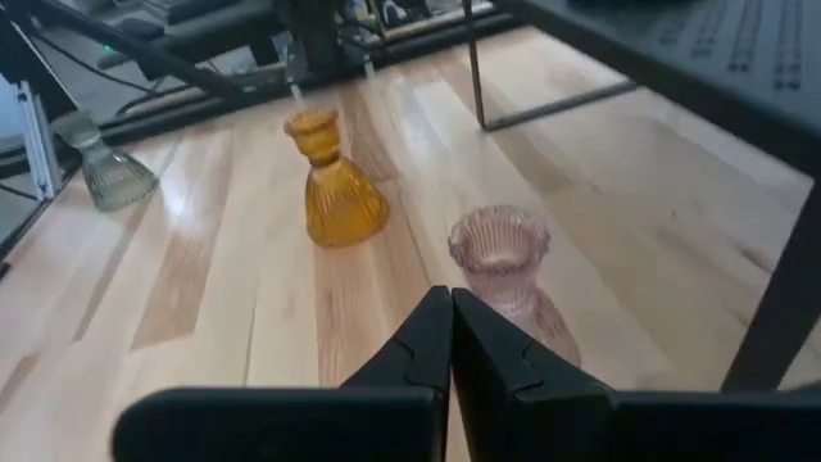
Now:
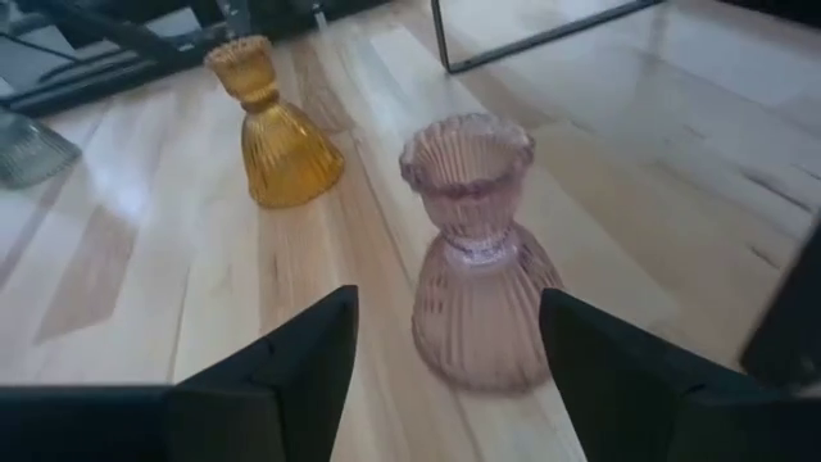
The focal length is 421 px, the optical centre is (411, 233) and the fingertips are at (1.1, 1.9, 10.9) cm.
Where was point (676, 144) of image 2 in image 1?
[681, 216]
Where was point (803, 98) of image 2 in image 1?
[794, 185]
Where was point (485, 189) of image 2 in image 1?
[511, 270]
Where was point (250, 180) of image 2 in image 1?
[309, 222]
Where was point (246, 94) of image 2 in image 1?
[314, 153]
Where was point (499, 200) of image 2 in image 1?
[522, 275]
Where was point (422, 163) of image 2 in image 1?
[464, 242]
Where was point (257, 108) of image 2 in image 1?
[320, 163]
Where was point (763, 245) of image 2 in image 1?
[744, 313]
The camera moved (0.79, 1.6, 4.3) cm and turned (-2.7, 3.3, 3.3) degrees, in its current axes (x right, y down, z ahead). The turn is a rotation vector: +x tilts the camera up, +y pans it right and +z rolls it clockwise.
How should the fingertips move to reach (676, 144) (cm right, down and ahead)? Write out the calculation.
In image 1: (681, 216)
Lens distortion: small
With the camera's turn undone = (681, 216) rotated by (2.7, -3.3, -3.3) degrees = (647, 183)
Shift in y = 183 - 144 = 39 px
Pixels from centre = 183 - 233 = -50 px
Depth = (focal length · move down - pixels from centre · move ahead) / shift = (421 · 1.6 - (-50) · 4.3) / 39 = (673.6 - (-215)) / 39 = 888.6 / 39 = 22.8 cm
Right of the camera ≈ 14.6 cm
Down from the camera ≈ -4.9 cm
Offset = (right, down, depth) - fingertips = (14.6, -4.9, 22.8) - (1.1, 1.9, 10.9) = (13.5, -6.8, 11.9) cm
If I closed now, would that point be between the fingertips? no
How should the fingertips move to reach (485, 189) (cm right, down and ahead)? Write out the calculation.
In image 1: (511, 270)
Lens distortion: small
With the camera's turn undone = (511, 270) rotated by (2.7, -3.3, -3.3) degrees = (487, 245)
Shift in y = 245 - 189 = 56 px
Pixels from centre = 245 - 233 = 12 px
Depth = (focal length · move down - pixels from centre · move ahead) / shift = (421 · 1.6 - 12 · 4.3) / 56 = (673.6 - 51.6) / 56 = 622 / 56 = 11.1 cm
Right of the camera = (x - centre x) · depth / focal length = (485 - 411) · 11.1 / 421 = 2.0 cm
Down from the camera = (y - centre y) · depth / focal length = (189 - 233) · 11.1 / 421 = -1.2 cm
Offset = (right, down, depth) - fingertips = (2.0, -1.2, 11.1) - (1.1, 1.9, 10.9) = (0.9, -3.1, 0.2) cm
If I closed now, would that point be between the fingertips? no
